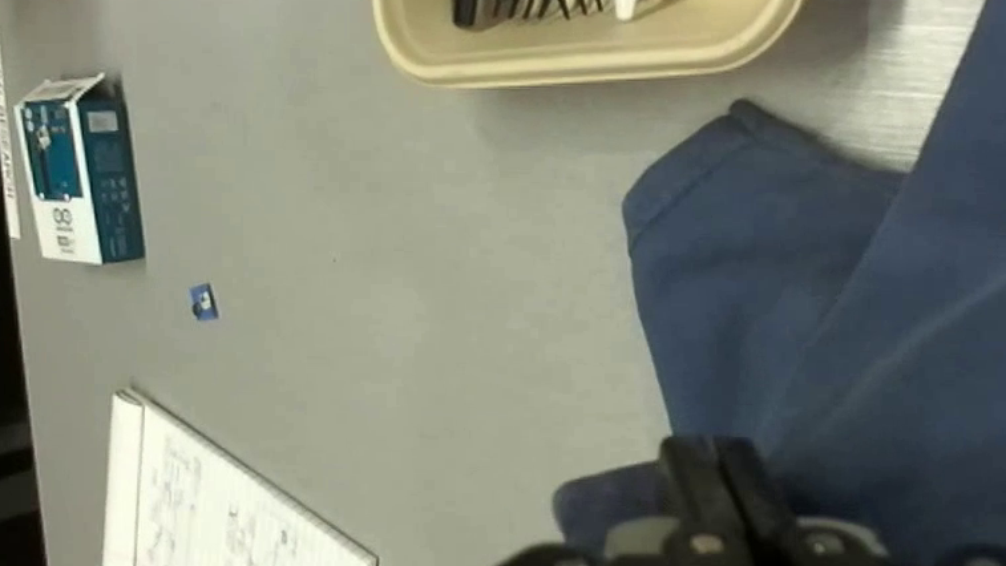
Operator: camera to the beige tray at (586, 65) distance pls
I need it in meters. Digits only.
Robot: 0.284
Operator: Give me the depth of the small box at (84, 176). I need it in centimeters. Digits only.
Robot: 50.2
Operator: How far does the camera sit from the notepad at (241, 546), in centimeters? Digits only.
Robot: 53.1
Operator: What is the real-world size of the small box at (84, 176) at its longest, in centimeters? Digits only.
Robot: 9.7
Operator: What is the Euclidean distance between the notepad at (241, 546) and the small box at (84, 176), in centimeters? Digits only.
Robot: 21.1
